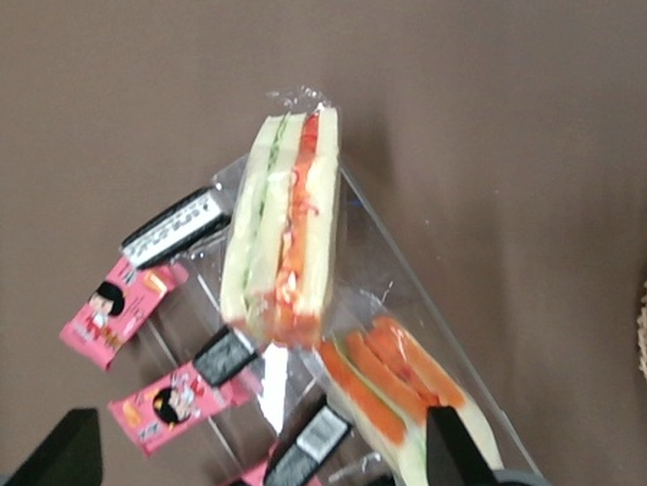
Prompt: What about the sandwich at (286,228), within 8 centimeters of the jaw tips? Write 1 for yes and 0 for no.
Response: 0

